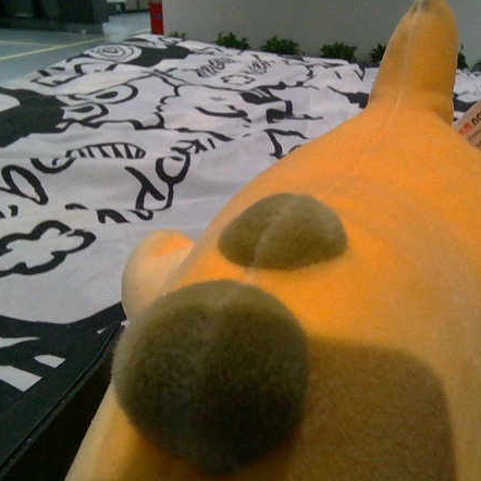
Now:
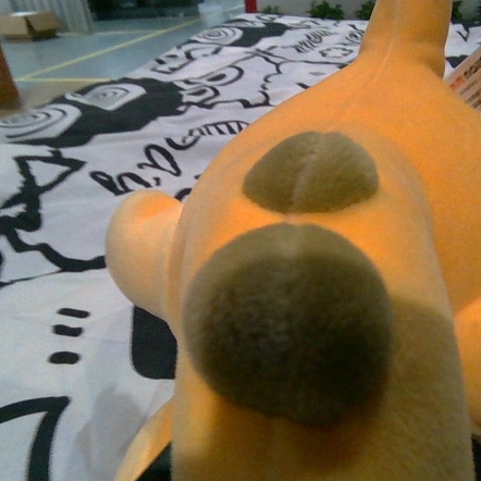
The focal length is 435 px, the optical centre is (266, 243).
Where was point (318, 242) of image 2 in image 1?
moved
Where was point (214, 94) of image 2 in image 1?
[102, 112]
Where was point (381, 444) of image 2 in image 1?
on the gripper
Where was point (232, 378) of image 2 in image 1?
on the gripper
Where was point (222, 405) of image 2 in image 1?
on the gripper
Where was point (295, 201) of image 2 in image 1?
moved
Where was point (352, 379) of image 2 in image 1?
on the gripper
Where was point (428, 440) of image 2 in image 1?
on the gripper
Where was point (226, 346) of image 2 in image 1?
on the gripper
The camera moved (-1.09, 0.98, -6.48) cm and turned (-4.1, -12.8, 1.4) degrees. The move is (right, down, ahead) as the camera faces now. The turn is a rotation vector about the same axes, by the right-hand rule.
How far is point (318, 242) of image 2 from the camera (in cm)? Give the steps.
Match in image 1: it moved, so can't triangulate
Estimated depth ≈ 7.5 cm
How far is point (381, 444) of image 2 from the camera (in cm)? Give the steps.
Match in image 1: it moves with the camera, so can't triangulate
Estimated depth ≈ 6.9 cm
